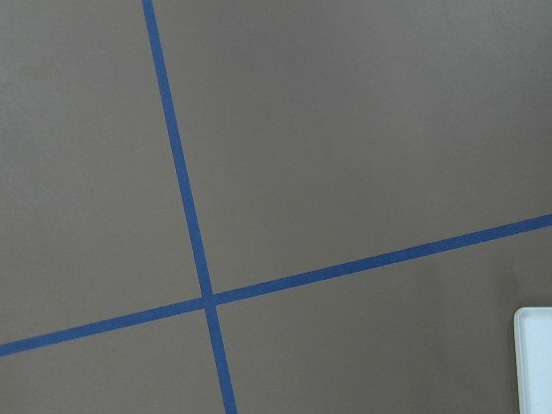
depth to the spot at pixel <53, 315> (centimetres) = 41.3
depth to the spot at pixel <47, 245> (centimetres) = 42.4
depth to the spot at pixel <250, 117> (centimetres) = 43.4
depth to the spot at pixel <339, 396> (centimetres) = 39.0
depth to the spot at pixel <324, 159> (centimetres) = 42.4
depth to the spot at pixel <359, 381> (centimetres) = 39.1
